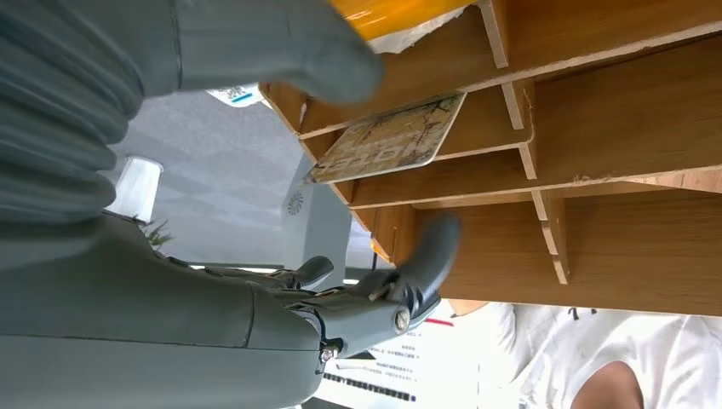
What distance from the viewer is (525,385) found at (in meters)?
0.652

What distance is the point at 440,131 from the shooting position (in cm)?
11.9

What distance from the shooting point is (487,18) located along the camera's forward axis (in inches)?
4.60

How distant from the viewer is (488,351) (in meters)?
0.673
